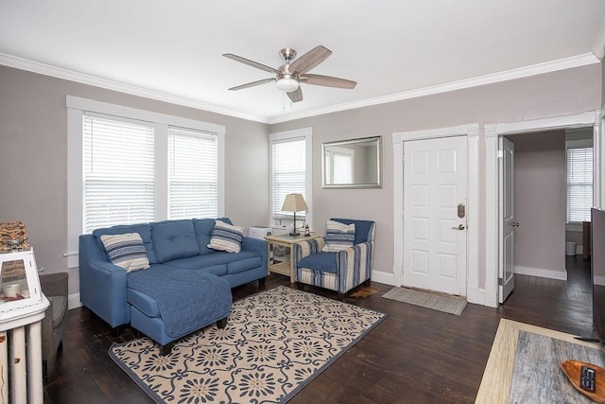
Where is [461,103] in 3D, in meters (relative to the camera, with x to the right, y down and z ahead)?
(1.92, -1.18, 3.68)

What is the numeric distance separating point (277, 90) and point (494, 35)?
94.6 inches

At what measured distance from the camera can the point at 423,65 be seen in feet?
10.4

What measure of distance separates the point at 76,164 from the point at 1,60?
1.12 metres

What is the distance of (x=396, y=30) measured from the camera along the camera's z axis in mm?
2475

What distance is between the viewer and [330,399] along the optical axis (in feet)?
6.55

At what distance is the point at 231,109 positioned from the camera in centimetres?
495

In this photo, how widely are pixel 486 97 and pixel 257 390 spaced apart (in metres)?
3.75

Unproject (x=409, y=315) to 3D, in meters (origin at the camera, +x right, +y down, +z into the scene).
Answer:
(1.16, 1.22, 3.30)

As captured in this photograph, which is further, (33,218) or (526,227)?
(526,227)

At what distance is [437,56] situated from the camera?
2.94m

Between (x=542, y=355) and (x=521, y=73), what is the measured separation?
10.1 feet

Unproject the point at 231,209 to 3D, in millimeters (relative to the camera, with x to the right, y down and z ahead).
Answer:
(-1187, 126, 5094)

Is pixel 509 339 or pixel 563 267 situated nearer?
pixel 509 339

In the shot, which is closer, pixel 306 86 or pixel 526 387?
pixel 526 387

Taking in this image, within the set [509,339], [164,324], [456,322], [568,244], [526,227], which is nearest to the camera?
[509,339]

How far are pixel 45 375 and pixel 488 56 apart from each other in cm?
459

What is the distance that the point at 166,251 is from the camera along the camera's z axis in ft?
12.2

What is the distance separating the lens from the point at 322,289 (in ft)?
13.5

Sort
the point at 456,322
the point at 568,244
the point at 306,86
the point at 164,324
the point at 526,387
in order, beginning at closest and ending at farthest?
1. the point at 526,387
2. the point at 164,324
3. the point at 456,322
4. the point at 306,86
5. the point at 568,244

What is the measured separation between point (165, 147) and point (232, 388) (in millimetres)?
3285

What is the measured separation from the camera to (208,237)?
4250 millimetres

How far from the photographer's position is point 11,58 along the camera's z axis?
9.80ft
